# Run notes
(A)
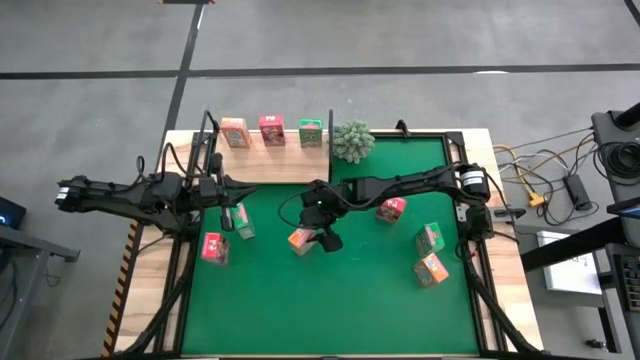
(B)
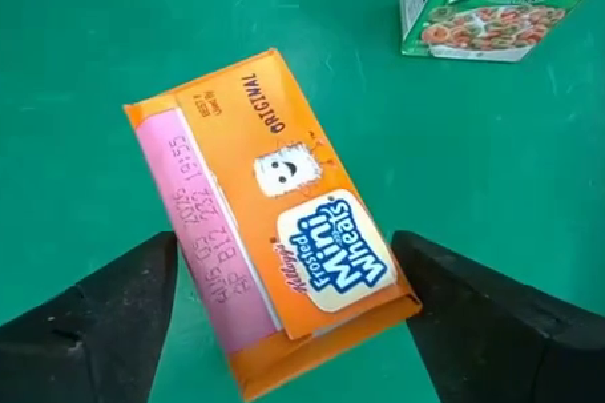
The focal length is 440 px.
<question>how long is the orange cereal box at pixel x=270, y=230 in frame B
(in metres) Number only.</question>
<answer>0.069</answer>
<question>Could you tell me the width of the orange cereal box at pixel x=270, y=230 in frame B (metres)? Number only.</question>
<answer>0.040</answer>
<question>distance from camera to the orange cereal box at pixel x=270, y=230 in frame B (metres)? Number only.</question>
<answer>0.090</answer>
